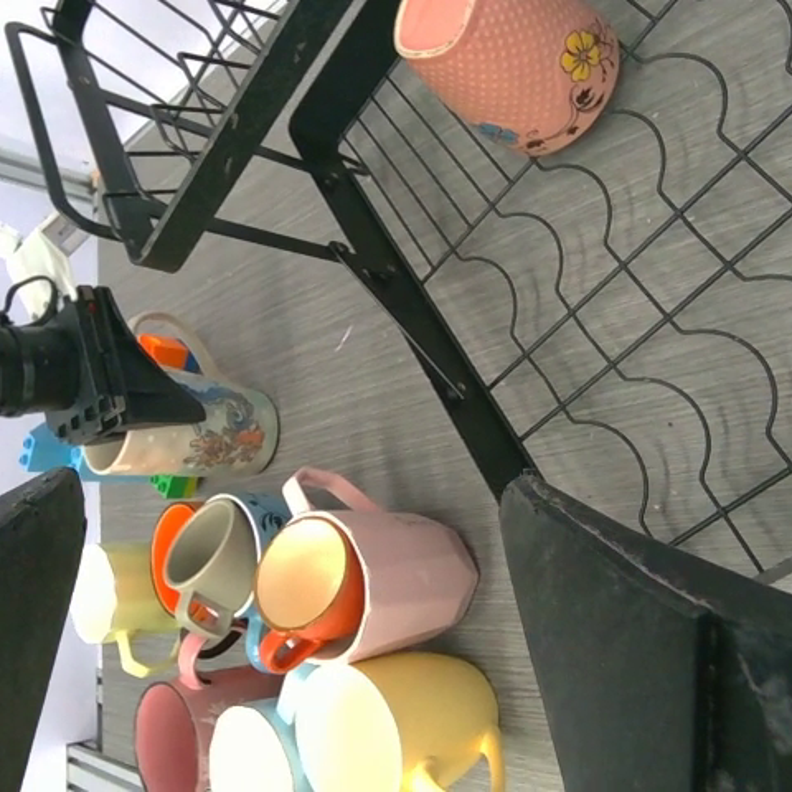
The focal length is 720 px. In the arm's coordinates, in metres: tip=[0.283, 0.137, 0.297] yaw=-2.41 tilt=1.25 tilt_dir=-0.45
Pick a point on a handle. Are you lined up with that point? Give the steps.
Handle: at (311, 477)
Going straight down, the gripper lands at: (756, 520)
Offset right in the picture ~ -0.220 m
Offset up in the picture ~ 0.031 m
Picture right, in the arm's axes = (cos(yaw), sin(yaw)) = (cos(-2.41), sin(-2.41)) = (-0.744, -0.668)
Picture up, in the arm's axes = (-sin(yaw), cos(yaw)) = (0.668, -0.744)
Move = offset right * picture right + offset up * picture up = -0.220 * (-0.744, -0.668) + 0.031 * (0.668, -0.744) = (0.184, 0.124) m
New position = tip + move = (0.283, 0.137) + (0.184, 0.124) = (0.467, 0.261) m
Length of the move = sqrt(0.184**2 + 0.124**2) = 0.222 m
Lined up (within 0.02 m)? 0.222 >= 0.02, so no
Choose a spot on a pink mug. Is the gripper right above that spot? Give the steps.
Pink mug: at (183, 702)
Going straight down, the gripper lands at: (756, 520)
Offset right in the picture ~ -0.319 m
Offset up in the picture ~ -0.113 m
Picture right, in the arm's axes = (cos(yaw), sin(yaw)) = (cos(-2.41), sin(-2.41)) = (-0.744, -0.668)
Picture up, in the arm's axes = (-sin(yaw), cos(yaw)) = (0.668, -0.744)
Move = offset right * picture right + offset up * picture up = -0.319 * (-0.744, -0.668) + (-0.113) * (0.668, -0.744) = (0.162, 0.297) m
New position = tip + move = (0.283, 0.137) + (0.162, 0.297) = (0.445, 0.434) m
Length of the move = sqrt(0.162**2 + 0.297**2) = 0.338 m
Lined up (within 0.02 m)? 0.338 >= 0.02, so no
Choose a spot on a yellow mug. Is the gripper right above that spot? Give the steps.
Yellow mug: at (398, 710)
Going straight down, the gripper lands at: (756, 520)
Offset right in the picture ~ -0.145 m
Offset up in the picture ~ -0.093 m
Picture right, in the arm's axes = (cos(yaw), sin(yaw)) = (cos(-2.41), sin(-2.41)) = (-0.744, -0.668)
Picture up, in the arm's axes = (-sin(yaw), cos(yaw)) = (0.668, -0.744)
Move = offset right * picture right + offset up * picture up = -0.145 * (-0.744, -0.668) + (-0.093) * (0.668, -0.744) = (0.046, 0.166) m
New position = tip + move = (0.283, 0.137) + (0.046, 0.166) = (0.329, 0.303) m
Length of the move = sqrt(0.046**2 + 0.166**2) = 0.172 m
Lined up (within 0.02 m)? 0.172 >= 0.02, so no
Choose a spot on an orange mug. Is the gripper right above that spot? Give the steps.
Orange mug: at (311, 586)
Going straight down, the gripper lands at: (756, 520)
Offset right in the picture ~ -0.176 m
Offset up in the picture ~ -0.031 m
Picture right, in the arm's axes = (cos(yaw), sin(yaw)) = (cos(-2.41), sin(-2.41)) = (-0.744, -0.668)
Picture up, in the arm's axes = (-sin(yaw), cos(yaw)) = (0.668, -0.744)
Move = offset right * picture right + offset up * picture up = -0.176 * (-0.744, -0.668) + (-0.031) * (0.668, -0.744) = (0.110, 0.141) m
New position = tip + move = (0.283, 0.137) + (0.110, 0.141) = (0.393, 0.278) m
Length of the move = sqrt(0.110**2 + 0.141**2) = 0.179 m
Lined up (within 0.02 m)? 0.179 >= 0.02, so no
